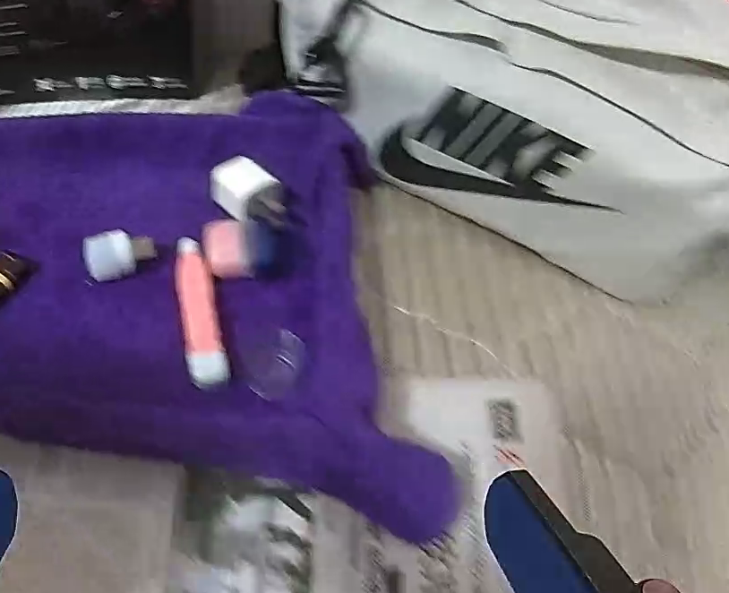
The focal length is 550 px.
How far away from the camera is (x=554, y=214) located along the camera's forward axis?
0.995ft

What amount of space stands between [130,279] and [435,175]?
0.184 metres

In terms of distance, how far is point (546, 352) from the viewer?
0.962 ft

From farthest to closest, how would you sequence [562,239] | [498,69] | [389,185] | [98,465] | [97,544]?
[389,185] > [562,239] > [498,69] > [98,465] > [97,544]

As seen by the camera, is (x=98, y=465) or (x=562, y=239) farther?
(x=562, y=239)

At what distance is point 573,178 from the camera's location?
282 mm

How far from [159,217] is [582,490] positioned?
0.273 meters

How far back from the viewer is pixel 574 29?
0.271 m

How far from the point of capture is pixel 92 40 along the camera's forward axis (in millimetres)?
346

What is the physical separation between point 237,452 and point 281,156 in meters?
0.191

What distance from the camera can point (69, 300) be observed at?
0.840 feet

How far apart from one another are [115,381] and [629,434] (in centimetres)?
26.4

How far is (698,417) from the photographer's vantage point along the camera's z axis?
0.930 ft

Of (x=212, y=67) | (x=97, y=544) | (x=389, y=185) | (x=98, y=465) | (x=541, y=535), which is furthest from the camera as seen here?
(x=212, y=67)

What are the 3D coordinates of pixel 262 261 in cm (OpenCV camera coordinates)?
(-5.1, -1.8, 27.4)

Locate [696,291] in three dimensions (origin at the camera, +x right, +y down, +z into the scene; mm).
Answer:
(249, -5, 356)

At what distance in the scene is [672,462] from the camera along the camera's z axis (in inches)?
10.26

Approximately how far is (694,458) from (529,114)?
8.24 inches

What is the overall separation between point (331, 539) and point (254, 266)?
138mm

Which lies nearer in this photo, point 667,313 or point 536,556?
point 536,556

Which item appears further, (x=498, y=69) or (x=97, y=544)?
(x=498, y=69)

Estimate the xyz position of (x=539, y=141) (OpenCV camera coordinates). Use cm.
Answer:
(9.6, -8.1, 27.8)

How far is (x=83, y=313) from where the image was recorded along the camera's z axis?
25.3 centimetres
